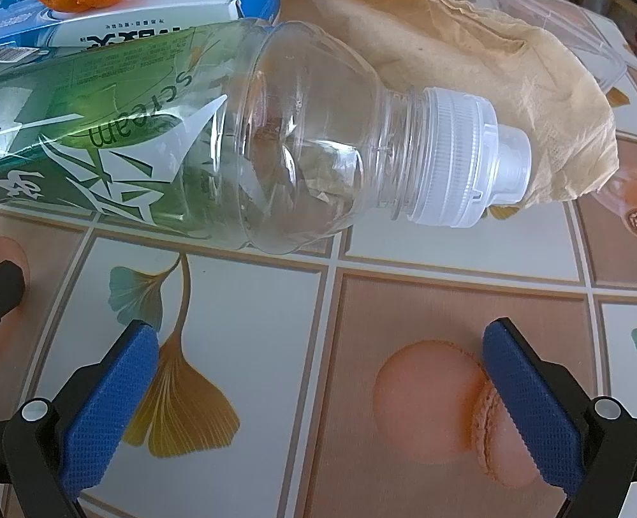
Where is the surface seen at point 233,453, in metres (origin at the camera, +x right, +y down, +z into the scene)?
(-0.027, 0.063, 0.113)

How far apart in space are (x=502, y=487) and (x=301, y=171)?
118 millimetres

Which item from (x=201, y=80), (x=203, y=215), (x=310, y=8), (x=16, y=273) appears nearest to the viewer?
(x=201, y=80)

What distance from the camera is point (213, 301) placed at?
14.0 cm

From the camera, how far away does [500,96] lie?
113 millimetres

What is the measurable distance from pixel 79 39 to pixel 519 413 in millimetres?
203

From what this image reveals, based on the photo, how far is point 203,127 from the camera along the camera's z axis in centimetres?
9.0

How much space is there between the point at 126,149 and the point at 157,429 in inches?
3.55

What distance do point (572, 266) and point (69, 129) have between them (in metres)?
0.19

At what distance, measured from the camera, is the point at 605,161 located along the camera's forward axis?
0.348 feet

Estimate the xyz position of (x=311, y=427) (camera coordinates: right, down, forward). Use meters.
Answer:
(-0.002, 0.054, 0.118)

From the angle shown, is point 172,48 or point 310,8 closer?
point 172,48

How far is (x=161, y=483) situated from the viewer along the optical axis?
0.11 metres

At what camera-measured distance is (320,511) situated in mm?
104

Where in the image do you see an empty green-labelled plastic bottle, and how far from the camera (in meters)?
(160, 138), 0.092 meters

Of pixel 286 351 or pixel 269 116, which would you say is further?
pixel 286 351

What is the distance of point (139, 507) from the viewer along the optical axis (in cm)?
10.2

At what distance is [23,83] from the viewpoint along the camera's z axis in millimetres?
95
